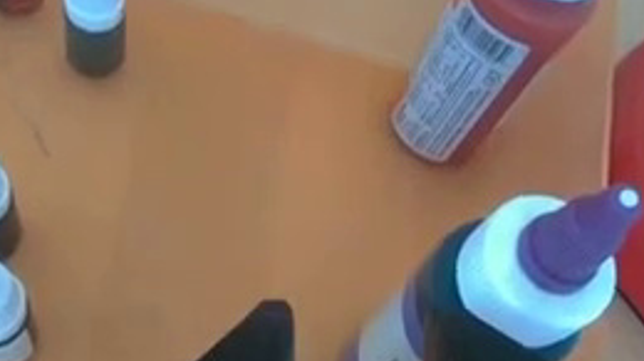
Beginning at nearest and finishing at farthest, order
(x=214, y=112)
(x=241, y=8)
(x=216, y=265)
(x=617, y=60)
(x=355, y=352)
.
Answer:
1. (x=355, y=352)
2. (x=216, y=265)
3. (x=214, y=112)
4. (x=241, y=8)
5. (x=617, y=60)

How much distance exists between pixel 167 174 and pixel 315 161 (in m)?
0.049

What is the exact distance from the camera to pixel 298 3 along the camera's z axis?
0.294 m

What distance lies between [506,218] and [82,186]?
0.138 meters

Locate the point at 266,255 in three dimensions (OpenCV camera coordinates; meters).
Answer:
(-0.017, 0.023, 0.244)

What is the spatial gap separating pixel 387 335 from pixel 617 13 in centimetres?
19.6

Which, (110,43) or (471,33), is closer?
(471,33)

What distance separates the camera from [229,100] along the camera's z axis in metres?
0.267

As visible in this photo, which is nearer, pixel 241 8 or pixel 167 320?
pixel 167 320

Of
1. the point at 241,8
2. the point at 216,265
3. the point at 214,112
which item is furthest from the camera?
the point at 241,8

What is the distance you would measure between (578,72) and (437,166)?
0.076 meters

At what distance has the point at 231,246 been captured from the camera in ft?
0.796

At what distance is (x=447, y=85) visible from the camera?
24.0 centimetres

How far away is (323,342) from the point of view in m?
0.235

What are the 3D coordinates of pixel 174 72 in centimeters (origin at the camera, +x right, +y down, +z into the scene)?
(-4.9, -3.6, 26.7)

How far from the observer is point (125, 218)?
23.8 centimetres

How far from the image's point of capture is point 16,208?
0.213 m

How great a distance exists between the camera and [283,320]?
100 mm

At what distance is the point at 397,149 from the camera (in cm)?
27.4

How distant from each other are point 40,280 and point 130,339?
31mm

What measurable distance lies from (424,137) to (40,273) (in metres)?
0.126

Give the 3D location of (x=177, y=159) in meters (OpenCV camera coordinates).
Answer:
(-0.046, -0.007, 0.252)

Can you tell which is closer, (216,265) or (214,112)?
(216,265)
